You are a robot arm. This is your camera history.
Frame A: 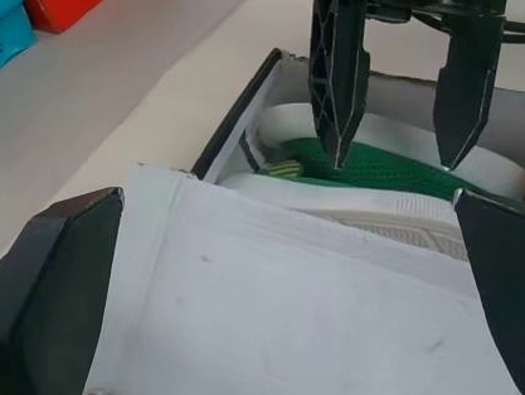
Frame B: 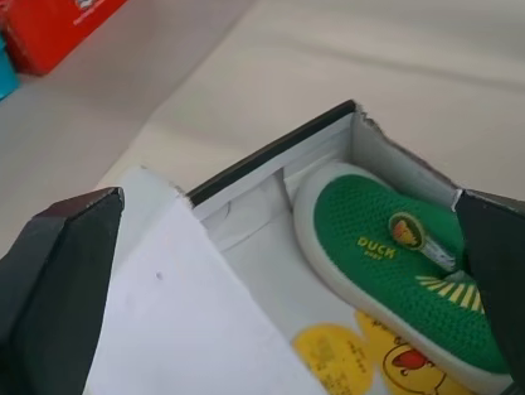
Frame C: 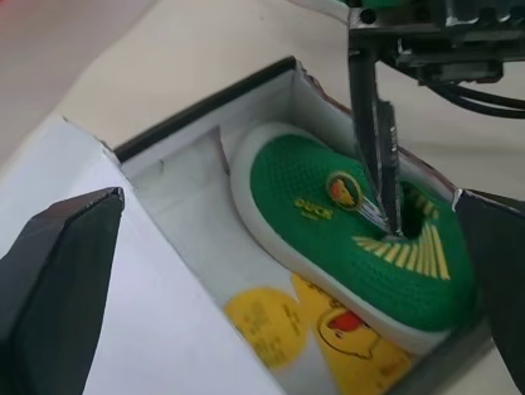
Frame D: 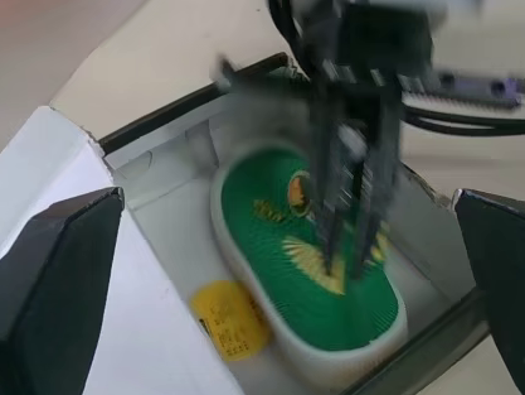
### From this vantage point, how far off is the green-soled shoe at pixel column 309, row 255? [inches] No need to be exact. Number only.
10

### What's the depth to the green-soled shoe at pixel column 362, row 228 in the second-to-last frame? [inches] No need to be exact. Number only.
10

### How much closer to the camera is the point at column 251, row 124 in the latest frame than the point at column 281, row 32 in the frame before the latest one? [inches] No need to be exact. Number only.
4

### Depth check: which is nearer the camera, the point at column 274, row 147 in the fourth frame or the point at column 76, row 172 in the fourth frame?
point at column 76, row 172 in the fourth frame

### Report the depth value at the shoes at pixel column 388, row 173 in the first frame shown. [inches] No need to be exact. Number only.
11

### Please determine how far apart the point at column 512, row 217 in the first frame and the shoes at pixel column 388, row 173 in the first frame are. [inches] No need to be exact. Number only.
8

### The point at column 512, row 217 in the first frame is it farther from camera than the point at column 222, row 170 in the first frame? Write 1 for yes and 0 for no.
0

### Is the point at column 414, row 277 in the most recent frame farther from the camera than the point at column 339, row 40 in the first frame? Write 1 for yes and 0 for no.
1

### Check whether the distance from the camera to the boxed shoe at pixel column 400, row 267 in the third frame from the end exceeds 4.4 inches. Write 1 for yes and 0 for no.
1

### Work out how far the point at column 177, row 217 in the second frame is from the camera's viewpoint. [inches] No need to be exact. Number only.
10

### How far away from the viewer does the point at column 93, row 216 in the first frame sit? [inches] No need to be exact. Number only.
3

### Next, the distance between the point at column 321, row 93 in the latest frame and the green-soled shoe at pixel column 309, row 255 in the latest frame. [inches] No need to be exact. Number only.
3

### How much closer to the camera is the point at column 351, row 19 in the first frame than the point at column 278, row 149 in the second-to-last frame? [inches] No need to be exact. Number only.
3

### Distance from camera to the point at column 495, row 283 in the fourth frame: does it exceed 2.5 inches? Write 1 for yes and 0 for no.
1

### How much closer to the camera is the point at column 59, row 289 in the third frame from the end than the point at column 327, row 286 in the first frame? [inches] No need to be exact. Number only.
6

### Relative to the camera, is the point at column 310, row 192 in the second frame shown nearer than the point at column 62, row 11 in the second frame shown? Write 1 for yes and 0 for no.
1

